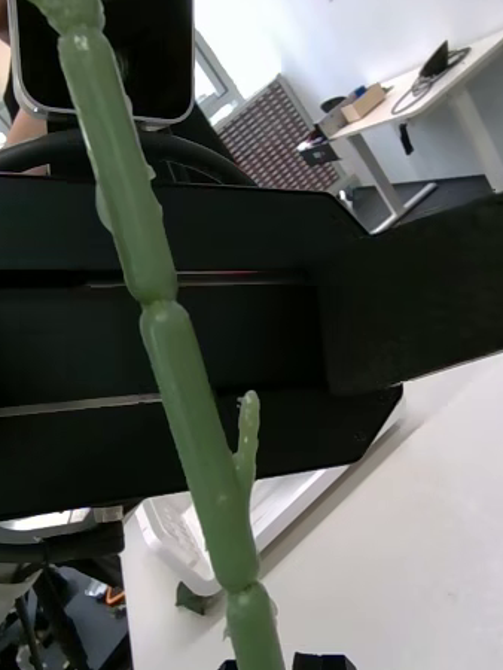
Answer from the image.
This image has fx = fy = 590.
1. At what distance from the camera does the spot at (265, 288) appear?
I'd estimate 12.1cm.
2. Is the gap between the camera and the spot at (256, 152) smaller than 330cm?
no
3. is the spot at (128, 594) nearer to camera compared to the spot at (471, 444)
no
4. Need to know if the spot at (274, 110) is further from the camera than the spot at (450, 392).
yes
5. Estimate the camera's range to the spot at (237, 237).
The spot at (237, 237) sits about 12.0cm away.
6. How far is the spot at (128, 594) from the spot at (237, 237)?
Estimated: 86.4cm.
